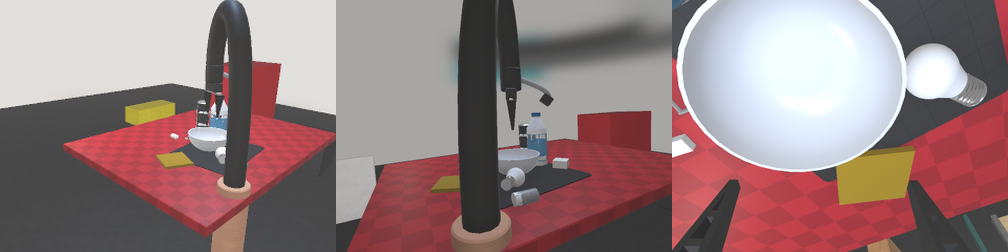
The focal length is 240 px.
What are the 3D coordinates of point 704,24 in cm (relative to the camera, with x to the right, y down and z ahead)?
(-8.1, -6.1, 14.1)

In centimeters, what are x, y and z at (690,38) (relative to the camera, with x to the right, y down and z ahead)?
(-8.6, -5.0, 13.5)

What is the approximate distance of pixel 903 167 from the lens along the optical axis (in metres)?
0.300

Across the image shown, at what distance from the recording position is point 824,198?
34.2 cm

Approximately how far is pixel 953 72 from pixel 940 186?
0.224 m

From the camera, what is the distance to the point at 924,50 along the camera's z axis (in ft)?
0.612

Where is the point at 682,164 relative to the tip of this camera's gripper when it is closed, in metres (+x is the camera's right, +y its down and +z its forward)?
(-0.174, 0.017, 0.161)

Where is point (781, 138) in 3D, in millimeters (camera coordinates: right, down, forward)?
(-55, 12, 223)

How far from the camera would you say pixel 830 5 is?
6.44 inches

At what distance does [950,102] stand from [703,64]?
0.757 feet

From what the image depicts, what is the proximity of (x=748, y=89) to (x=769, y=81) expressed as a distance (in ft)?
0.065

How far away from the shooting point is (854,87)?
0.216m

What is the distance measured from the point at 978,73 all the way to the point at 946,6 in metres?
0.080

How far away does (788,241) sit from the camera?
0.409 meters

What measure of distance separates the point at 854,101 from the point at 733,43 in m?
0.109

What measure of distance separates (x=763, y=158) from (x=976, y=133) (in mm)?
247

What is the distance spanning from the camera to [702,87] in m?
0.170

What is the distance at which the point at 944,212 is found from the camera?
0.404m

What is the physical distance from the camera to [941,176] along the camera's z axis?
0.340 metres
